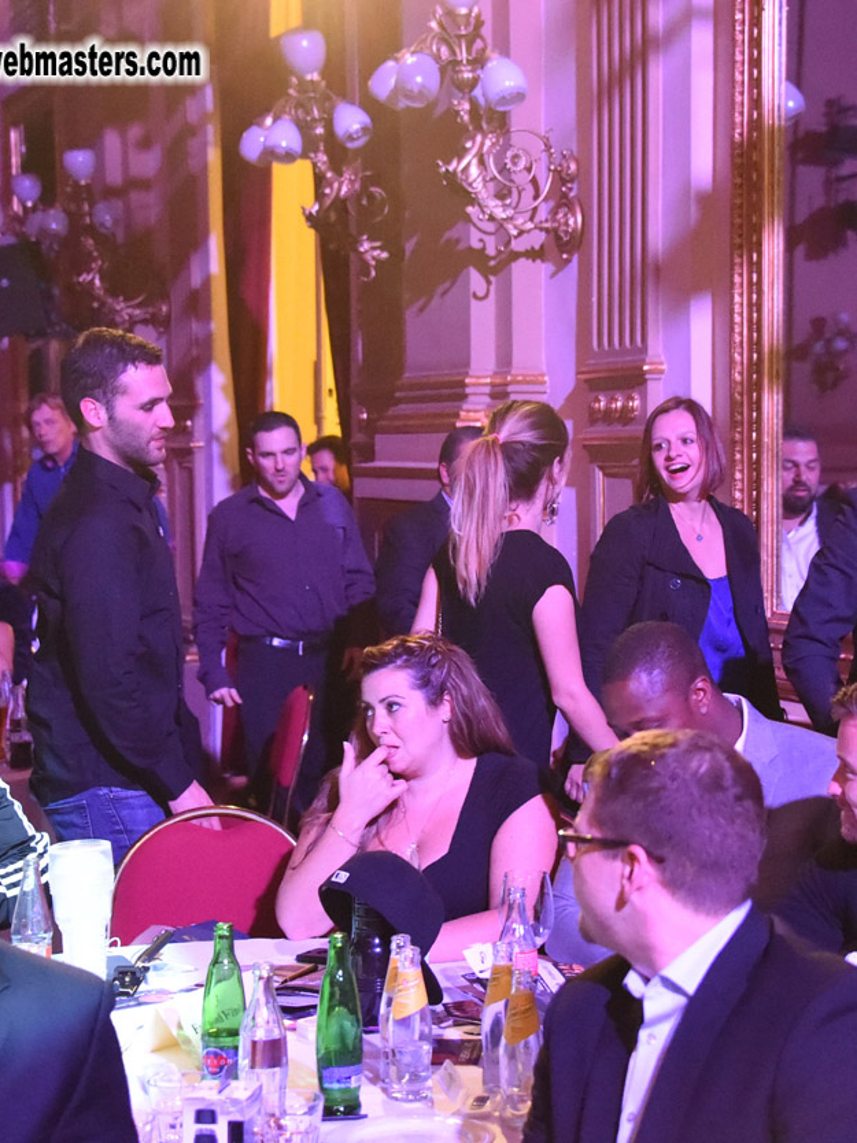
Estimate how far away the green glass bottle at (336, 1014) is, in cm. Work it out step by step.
Endpoints: (339, 931), (338, 1119)
Real size: about 24.7 cm
Apparent size = sqrt((339 - 338)^2 + (1119 - 931)^2) = 188 px
Focal length: about 2480 px
Depth = focal length * real size / apparent size = 2480 * 24.7 / 188 = 325.8 cm
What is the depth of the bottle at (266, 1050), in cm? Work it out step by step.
Endpoints: (265, 963), (264, 1119)
Real size: about 19.1 cm
Apparent size = sqrt((265 - 264)^2 + (1119 - 963)^2) = 156 px
Depth = focal length * real size / apparent size = 2480 * 19.1 / 156 = 303.6 cm
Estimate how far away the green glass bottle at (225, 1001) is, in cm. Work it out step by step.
Endpoints: (227, 922), (220, 1080)
Real size: about 19.9 cm
Apparent size = sqrt((227 - 220)^2 + (1080 - 922)^2) = 158 px
Depth = focal length * real size / apparent size = 2480 * 19.9 / 158 = 312.4 cm
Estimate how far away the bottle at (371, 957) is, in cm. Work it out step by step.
Endpoints: (372, 907), (365, 1031)
Real size: about 18.7 cm
Apparent size = sqrt((372 - 365)^2 + (1031 - 907)^2) = 124 px
Depth = focal length * real size / apparent size = 2480 * 18.7 / 124 = 374.0 cm
